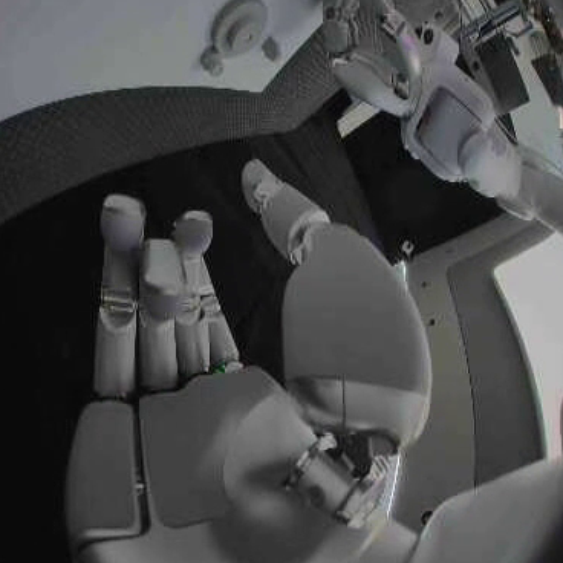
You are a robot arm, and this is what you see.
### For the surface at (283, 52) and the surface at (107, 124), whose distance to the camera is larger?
Looks like the surface at (283, 52).

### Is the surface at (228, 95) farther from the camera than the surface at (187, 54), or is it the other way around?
That would be the surface at (228, 95).

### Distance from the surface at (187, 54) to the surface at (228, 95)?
127 mm

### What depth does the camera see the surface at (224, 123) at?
The depth is 315 mm.

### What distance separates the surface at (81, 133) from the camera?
Around 108 mm.

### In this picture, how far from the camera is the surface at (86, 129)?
The camera is 110 mm from the surface at (86, 129).

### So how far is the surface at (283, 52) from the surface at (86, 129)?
Looks like 270 mm.

